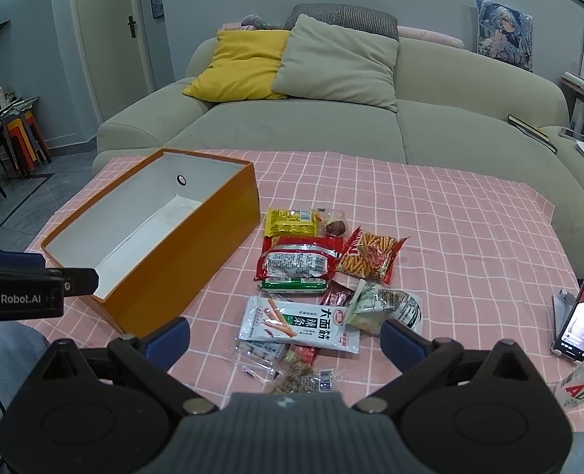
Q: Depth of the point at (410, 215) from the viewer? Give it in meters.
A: The depth is 0.500m.
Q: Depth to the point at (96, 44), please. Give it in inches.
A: I'd say 63.3in.
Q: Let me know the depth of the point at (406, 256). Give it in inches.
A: It's about 16.7in away.
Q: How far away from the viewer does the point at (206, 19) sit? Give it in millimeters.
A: Roughly 1203mm.
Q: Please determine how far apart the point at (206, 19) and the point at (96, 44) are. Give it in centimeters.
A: About 126.7cm, straight-line.
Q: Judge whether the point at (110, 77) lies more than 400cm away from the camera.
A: no
